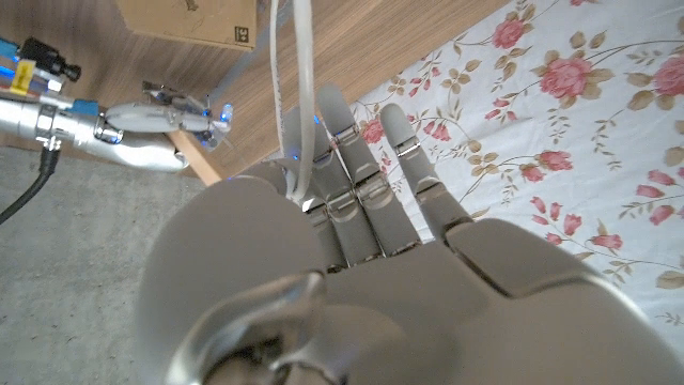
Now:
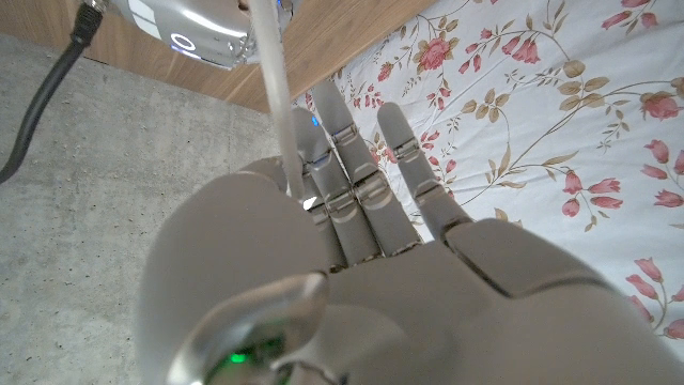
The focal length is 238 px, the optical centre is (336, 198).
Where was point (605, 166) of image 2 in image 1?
[510, 217]
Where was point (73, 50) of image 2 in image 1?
[38, 179]
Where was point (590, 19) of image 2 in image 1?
[477, 112]
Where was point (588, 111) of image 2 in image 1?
[490, 176]
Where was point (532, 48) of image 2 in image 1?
[445, 130]
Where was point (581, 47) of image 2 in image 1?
[476, 131]
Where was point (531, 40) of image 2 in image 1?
[443, 124]
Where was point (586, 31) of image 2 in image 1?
[477, 120]
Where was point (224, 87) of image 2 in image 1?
hidden
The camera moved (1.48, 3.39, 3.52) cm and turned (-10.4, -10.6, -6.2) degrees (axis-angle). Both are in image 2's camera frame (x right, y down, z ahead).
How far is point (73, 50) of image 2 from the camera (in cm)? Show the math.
Same point in image 1: (38, 179)
Lens distortion: small, but non-square pixels can throw off triangulation
Estimated depth: about 19.7 cm
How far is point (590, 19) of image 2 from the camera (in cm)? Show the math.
Same point in image 1: (477, 112)
Lens distortion: small, but non-square pixels can throw off triangulation
Estimated depth: about 31.0 cm
